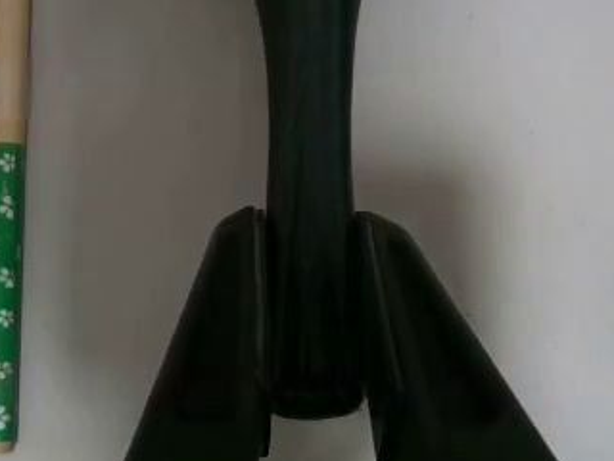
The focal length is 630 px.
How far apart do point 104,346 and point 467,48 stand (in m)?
0.119

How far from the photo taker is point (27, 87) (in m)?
0.157

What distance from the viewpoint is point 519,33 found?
0.163 meters

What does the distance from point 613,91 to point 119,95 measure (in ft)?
0.412

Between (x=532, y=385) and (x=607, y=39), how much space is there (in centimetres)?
8.9

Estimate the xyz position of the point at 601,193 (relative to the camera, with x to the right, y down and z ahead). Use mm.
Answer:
(75, -10, 165)

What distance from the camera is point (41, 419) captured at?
0.153 meters

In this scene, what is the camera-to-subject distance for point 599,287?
166 millimetres

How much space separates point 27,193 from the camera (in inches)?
6.11

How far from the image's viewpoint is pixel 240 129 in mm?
159

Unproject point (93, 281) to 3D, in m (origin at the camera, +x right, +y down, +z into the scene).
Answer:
(-0.055, 0.013, 0.157)

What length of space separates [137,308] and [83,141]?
0.045 metres

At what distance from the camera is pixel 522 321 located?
0.163 metres

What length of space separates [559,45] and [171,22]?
9.9cm

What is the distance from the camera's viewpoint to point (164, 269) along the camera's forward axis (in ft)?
0.517

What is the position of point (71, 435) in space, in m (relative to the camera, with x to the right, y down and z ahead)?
(-0.060, 0.052, 0.153)

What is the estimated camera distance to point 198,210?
159mm

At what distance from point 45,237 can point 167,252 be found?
32 millimetres
